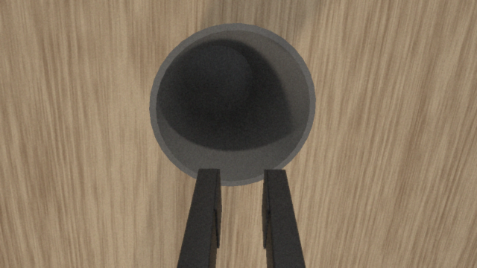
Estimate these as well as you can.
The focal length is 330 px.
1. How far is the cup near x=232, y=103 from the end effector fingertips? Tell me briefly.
Distance is 13.4 cm.
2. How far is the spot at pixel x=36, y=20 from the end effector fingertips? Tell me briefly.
Distance is 18.9 cm.
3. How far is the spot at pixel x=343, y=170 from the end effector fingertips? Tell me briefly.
Distance is 18.7 cm.
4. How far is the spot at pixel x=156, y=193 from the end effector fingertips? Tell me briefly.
Distance is 16.3 cm.
